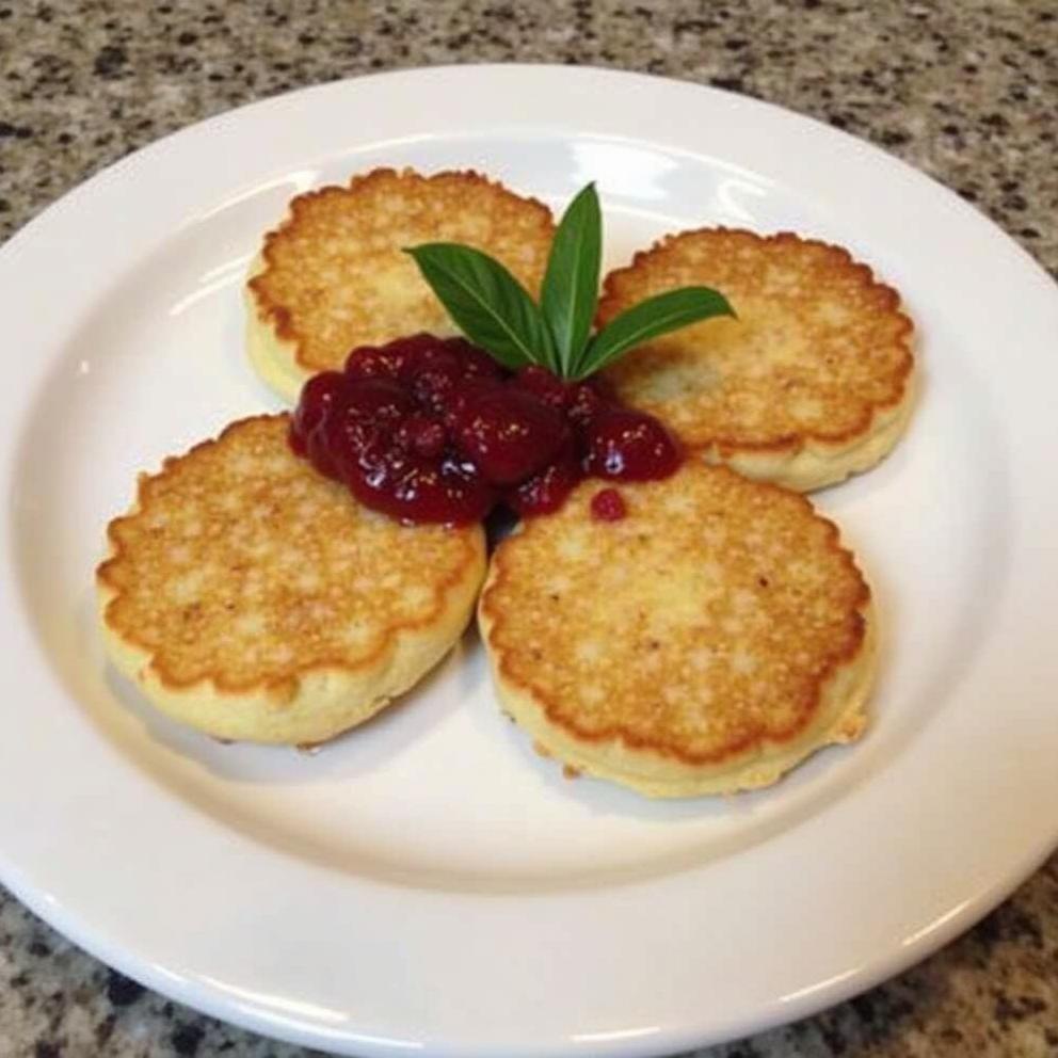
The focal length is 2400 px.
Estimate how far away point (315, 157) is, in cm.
58.8
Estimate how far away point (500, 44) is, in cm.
66.7
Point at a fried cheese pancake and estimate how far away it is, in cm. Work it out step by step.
Pixel: (679, 635)
Opposite edges: (478, 622), (871, 641)
Size in the image = sqrt((871 - 478)**2 + (641 - 622)**2) = 393 px
True size ~ 7.8 cm
Depth = focal length * true size / size in the image = 2400 * 7.8 / 393 = 47.6 cm
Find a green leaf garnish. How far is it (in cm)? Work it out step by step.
Pixel: (560, 302)
Opposite edges: (422, 276), (733, 315)
Size in the image = sqrt((733 - 422)**2 + (315 - 276)**2) = 313 px
True size ~ 6.7 cm
Depth = focal length * true size / size in the image = 2400 * 6.7 / 313 = 51.4 cm
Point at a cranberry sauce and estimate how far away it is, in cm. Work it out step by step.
Pixel: (469, 433)
Opposite edges: (293, 417), (677, 455)
Size in the image = sqrt((677 - 293)**2 + (455 - 417)**2) = 386 px
True size ~ 8.0 cm
Depth = focal length * true size / size in the image = 2400 * 8.0 / 386 = 49.7 cm
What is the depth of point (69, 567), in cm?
50.6
